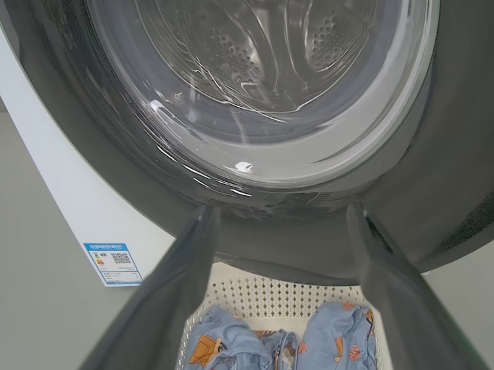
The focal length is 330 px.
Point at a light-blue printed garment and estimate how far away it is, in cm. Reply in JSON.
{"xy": [336, 361], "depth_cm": 39.9}
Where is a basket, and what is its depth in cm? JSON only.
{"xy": [274, 303], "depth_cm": 50.1}
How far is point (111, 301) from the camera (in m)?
0.536
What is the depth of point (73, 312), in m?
0.519
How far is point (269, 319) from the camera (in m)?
0.505
